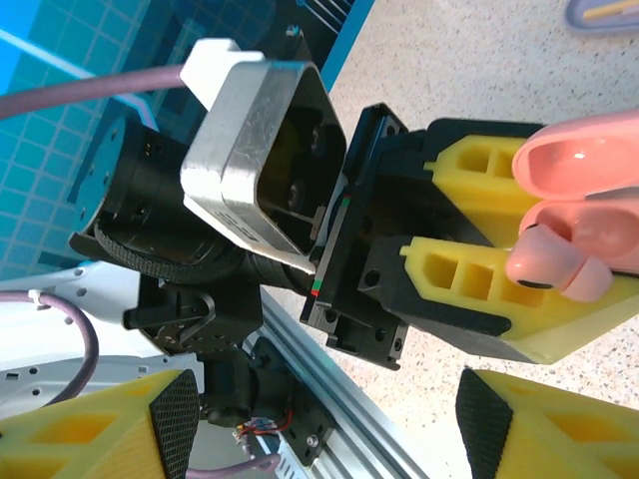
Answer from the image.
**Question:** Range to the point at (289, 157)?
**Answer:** About 99 mm from the camera.

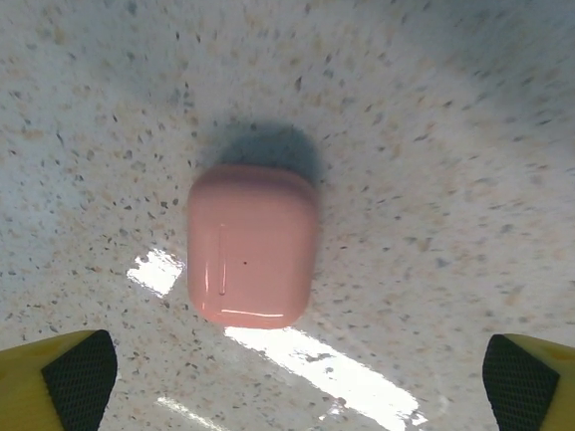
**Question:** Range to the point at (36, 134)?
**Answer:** About 144 mm from the camera.

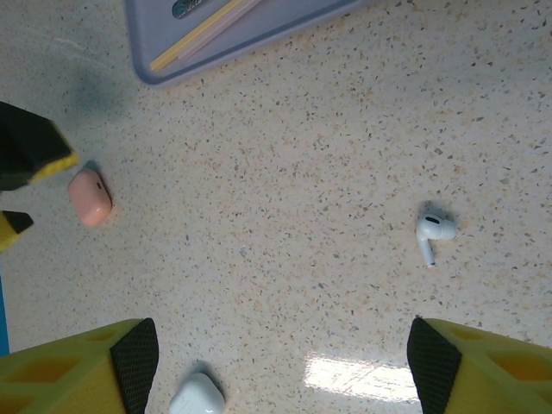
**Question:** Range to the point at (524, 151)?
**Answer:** About 188 mm from the camera.

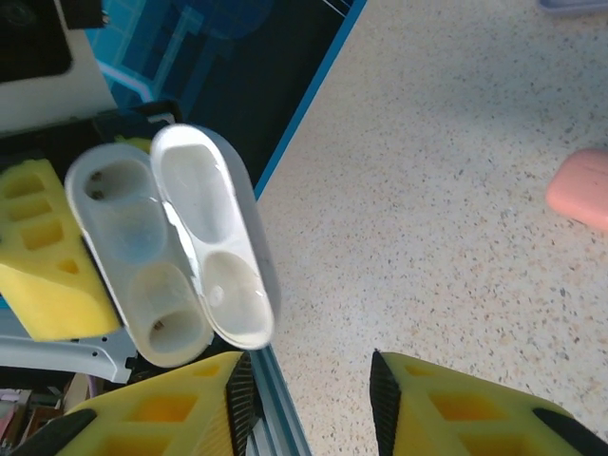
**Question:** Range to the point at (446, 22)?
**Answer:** About 420 mm from the camera.

